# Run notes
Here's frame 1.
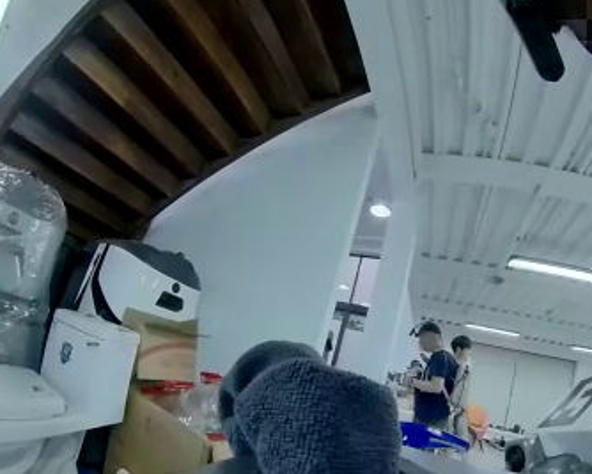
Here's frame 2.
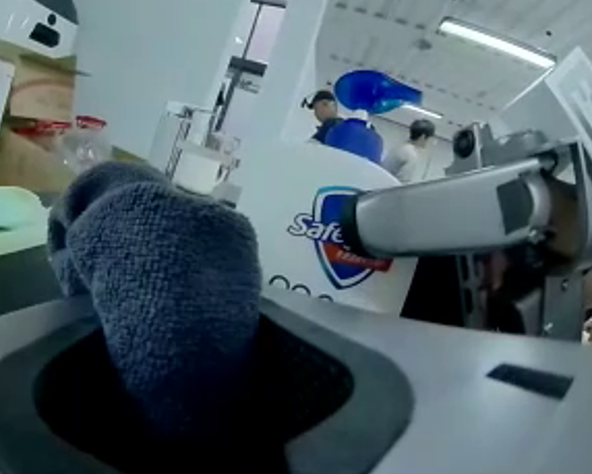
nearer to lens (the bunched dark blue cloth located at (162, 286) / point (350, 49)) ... The bunched dark blue cloth located at (162, 286).
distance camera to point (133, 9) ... 1.00m.
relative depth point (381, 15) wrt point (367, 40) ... -0.64m.
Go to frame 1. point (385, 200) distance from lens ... 3.08m.
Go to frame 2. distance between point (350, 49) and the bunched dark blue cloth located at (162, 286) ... 4.93m.
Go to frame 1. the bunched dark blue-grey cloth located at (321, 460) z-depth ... 0.05m.
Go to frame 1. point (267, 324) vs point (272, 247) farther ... Point (272, 247).
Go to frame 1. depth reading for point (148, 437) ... 0.68m.
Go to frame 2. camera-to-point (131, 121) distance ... 1.12m.
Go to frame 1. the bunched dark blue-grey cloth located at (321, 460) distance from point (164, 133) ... 1.96m.
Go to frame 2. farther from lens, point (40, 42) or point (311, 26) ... Point (311, 26).
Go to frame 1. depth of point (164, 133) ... 1.68m.
